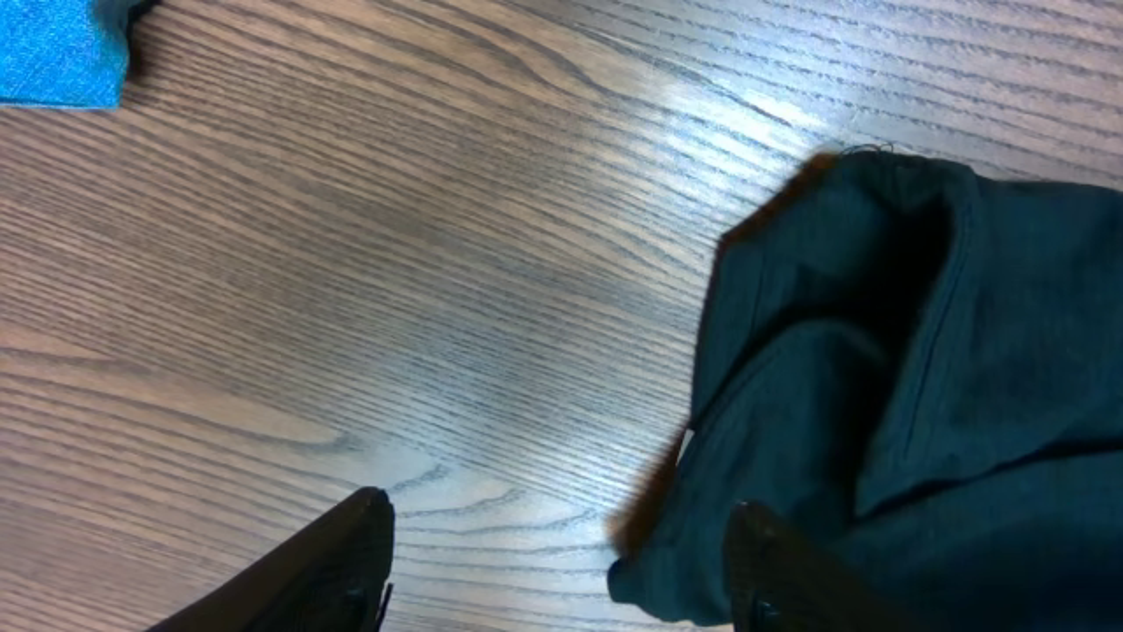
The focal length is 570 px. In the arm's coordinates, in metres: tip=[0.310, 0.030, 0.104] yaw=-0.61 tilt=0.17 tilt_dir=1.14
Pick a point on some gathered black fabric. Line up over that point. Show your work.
Gathered black fabric: at (906, 406)
Where the gripper would land: (570, 321)
Error right in the image ~ 0.111 m
Error up in the image ~ -0.020 m
Image right, in the arm's axes = (cos(yaw), sin(yaw)) = (cos(-0.61), sin(-0.61)) = (0.820, -0.573)
Image up, in the arm's axes = (-sin(yaw), cos(yaw)) = (0.573, 0.820)
Move = error right * image right + error up * image up = 0.111 * (0.820, -0.573) + (-0.020) * (0.573, 0.820) = (0.080, -0.080) m
Target = tip + move = (0.310, 0.030) + (0.080, -0.080) = (0.390, -0.050) m
Distance to move = sqrt(0.080**2 + (-0.080)**2) = 0.113 m
Lined up before moving (within 0.02 m)? 0.113 >= 0.02, so no
